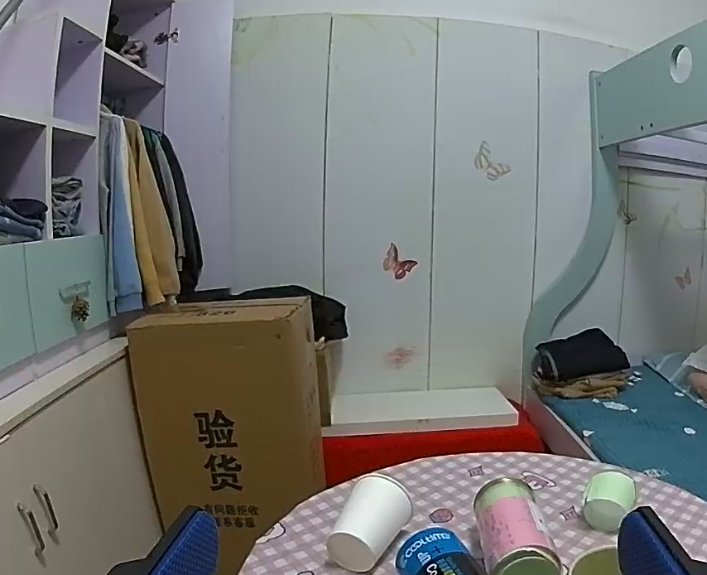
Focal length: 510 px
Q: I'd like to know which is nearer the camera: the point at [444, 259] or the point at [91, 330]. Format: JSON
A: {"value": "point at [91, 330]"}
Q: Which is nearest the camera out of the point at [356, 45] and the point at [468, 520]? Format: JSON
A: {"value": "point at [468, 520]"}
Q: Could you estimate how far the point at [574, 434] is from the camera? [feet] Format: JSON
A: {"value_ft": 4.6}
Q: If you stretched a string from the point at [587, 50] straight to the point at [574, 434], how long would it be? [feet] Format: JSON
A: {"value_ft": 5.0}
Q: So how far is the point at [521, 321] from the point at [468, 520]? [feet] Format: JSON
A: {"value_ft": 4.8}
